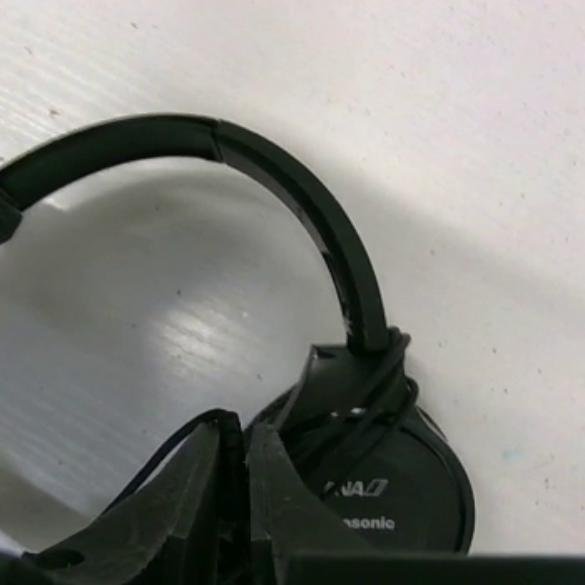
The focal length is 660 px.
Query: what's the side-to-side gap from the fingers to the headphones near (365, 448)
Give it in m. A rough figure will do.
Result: That's 0.03 m right.
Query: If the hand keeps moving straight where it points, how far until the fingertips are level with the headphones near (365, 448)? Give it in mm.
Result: 15 mm more.
